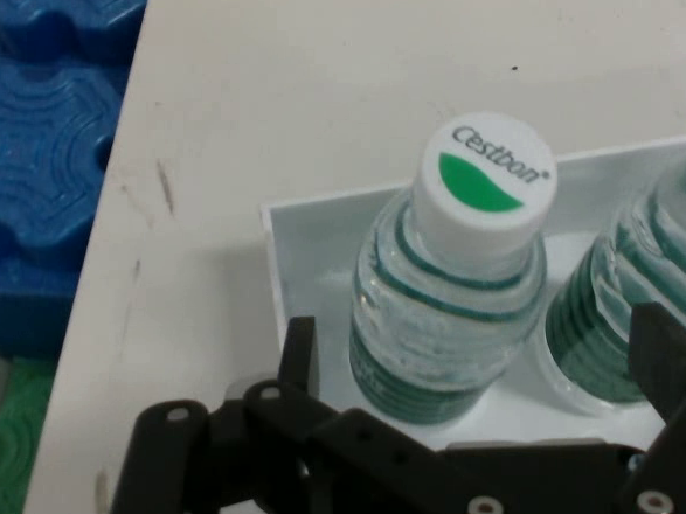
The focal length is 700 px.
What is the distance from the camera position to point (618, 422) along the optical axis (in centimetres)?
31.8

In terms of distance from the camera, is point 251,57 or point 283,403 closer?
point 283,403

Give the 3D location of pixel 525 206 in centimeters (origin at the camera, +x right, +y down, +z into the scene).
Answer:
(4.1, -1.1, 15.7)

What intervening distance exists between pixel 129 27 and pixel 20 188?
136 millimetres

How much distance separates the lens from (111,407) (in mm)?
324

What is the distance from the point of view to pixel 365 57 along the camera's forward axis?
413mm

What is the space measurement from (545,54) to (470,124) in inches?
10.98

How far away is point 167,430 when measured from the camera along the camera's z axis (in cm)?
12.5

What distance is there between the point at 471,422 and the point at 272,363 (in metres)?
0.10

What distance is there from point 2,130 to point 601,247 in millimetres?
353

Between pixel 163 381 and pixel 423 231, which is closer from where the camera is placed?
pixel 423 231

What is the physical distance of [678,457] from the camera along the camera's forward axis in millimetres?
103

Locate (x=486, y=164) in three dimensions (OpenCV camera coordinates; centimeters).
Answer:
(3.3, -2.1, 16.1)

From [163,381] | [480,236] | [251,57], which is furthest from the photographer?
[251,57]

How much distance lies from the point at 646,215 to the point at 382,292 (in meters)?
0.08

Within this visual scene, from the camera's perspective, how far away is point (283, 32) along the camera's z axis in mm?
422

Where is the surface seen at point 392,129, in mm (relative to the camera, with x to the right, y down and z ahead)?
(27, -71, 391)

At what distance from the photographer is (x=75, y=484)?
0.31 m

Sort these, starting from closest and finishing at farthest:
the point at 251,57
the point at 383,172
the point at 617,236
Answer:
the point at 617,236, the point at 383,172, the point at 251,57

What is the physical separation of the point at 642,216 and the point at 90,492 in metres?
0.25

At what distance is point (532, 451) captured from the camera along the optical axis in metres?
0.12

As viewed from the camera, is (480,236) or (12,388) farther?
(12,388)

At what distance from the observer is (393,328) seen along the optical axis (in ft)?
0.70
